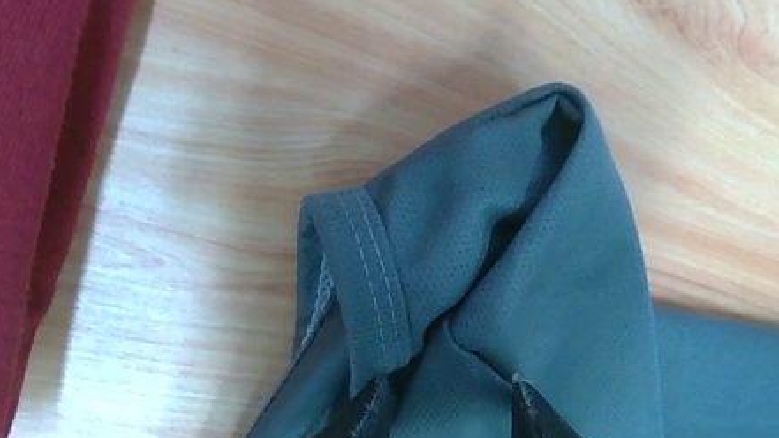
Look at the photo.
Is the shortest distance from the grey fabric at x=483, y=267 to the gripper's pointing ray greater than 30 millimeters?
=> No.
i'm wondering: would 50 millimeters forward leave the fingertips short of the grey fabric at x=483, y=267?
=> No.
